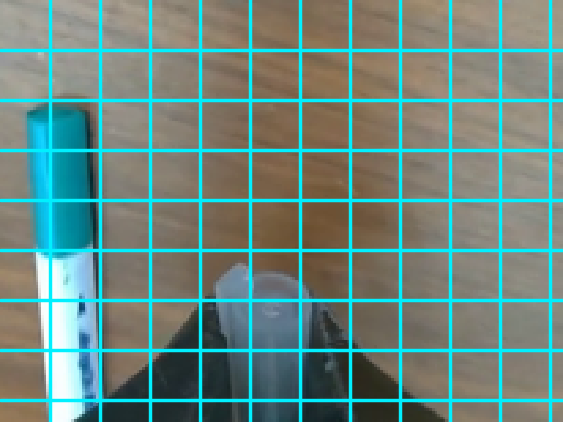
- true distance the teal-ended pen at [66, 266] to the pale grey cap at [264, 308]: 5.5 cm
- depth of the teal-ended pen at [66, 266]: 16.4 cm
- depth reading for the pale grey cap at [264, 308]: 12.9 cm
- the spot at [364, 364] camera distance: 10.4 cm
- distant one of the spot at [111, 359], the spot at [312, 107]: the spot at [111, 359]
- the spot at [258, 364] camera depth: 12.8 cm
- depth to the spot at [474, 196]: 16.2 cm
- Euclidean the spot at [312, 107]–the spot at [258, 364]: 5.6 cm
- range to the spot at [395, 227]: 16.5 cm
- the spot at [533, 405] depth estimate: 18.2 cm
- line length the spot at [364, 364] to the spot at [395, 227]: 6.5 cm
